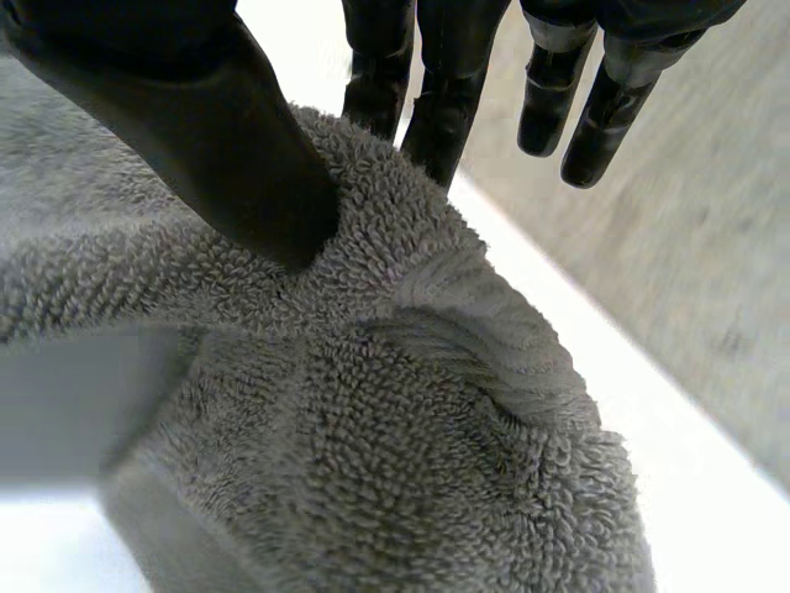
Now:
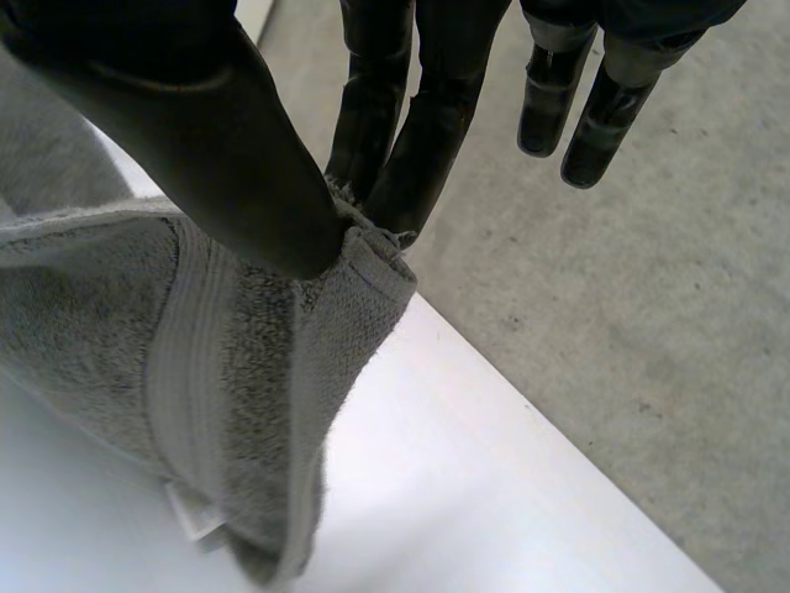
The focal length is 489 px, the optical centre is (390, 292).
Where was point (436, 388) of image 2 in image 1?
[637, 425]
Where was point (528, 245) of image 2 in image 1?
[774, 233]
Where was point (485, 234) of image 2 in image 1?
[698, 216]
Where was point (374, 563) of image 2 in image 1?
out of view
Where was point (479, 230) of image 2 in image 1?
[688, 210]
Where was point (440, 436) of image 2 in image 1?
[663, 505]
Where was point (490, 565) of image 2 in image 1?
out of view
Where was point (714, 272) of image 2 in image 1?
out of view
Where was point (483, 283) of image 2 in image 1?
[686, 284]
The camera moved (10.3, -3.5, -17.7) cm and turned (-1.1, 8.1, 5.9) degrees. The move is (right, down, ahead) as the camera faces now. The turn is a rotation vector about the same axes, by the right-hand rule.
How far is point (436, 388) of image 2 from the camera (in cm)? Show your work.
Same point in image 1: (637, 425)
Lens distortion: small
With the camera's turn undone = (637, 425) rotated by (1.1, -8.1, -5.9) degrees = (566, 386)
Parallax in x = 566 - 436 = 130 px
Pixels from centre = 566 - 390 = 176 px
Depth = (focal length * move right - pixels from centre * move ahead) / parallax = (489 * 10.3 - 176 * (-17.7)) / 130 = (5036.7 - (-3115.2)) / 130 = 8151.9 / 130 = 62.7 cm
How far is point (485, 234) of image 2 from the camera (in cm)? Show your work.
Same point in image 1: (698, 216)
Lens distortion: small
With the camera's turn undone = (698, 216) rotated by (1.1, -8.1, -5.9) degrees = (601, 186)
Parallax in x = 601 - 485 = 116 px
Pixels from centre = 601 - 390 = 211 px
Depth = (focal length * move right - pixels from centre * move ahead) / parallax = (489 * 10.3 - 211 * (-17.7)) / 116 = (5036.7 - (-3734.7)) / 116 = 8771.4 / 116 = 75.6 cm
